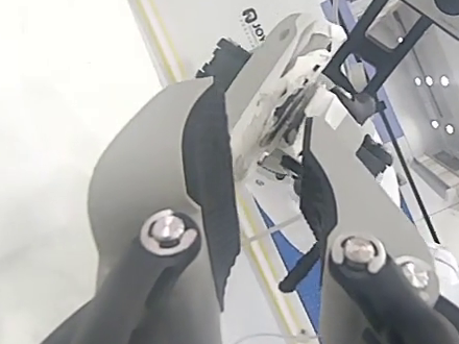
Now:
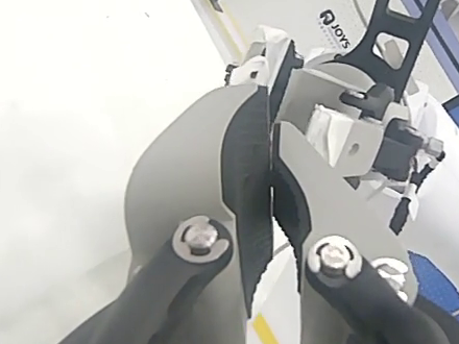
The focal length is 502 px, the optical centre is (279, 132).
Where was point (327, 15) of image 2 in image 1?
[249, 13]
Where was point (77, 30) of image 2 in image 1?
[0, 0]
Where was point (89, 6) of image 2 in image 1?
out of view
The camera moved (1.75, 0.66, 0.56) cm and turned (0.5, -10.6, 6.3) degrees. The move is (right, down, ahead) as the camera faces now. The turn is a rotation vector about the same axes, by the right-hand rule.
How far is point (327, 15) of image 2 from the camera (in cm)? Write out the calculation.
Same point in image 1: (249, 13)
Lens distortion: small
With the camera's turn undone = (249, 13) rotated by (-0.5, 10.6, -6.3) degrees = (329, 16)
Shift in x = 329 - 327 = 2 px, too small to triangulate
Depth ~ 328.6 cm
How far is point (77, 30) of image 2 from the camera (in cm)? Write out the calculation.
Same point in image 1: (0, 0)
Lens distortion: too large to triangulate
Depth ~ 46.8 cm
